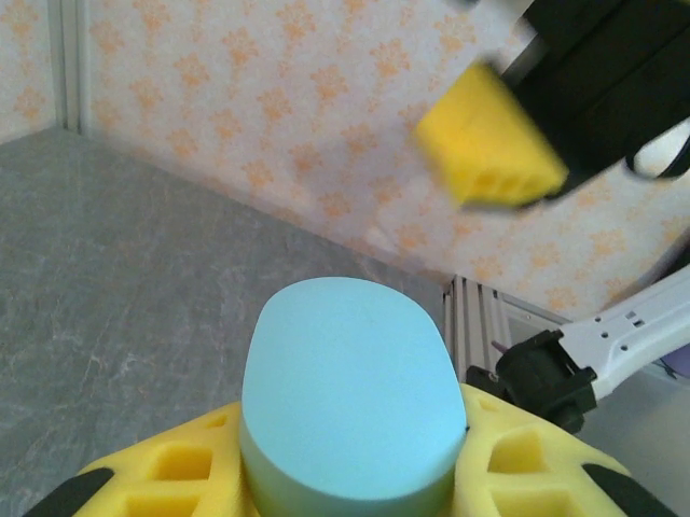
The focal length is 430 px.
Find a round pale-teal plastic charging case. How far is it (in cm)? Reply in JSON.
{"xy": [353, 424], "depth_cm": 6.4}
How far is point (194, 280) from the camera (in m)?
0.533
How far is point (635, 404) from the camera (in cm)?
63.0
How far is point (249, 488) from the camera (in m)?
0.066
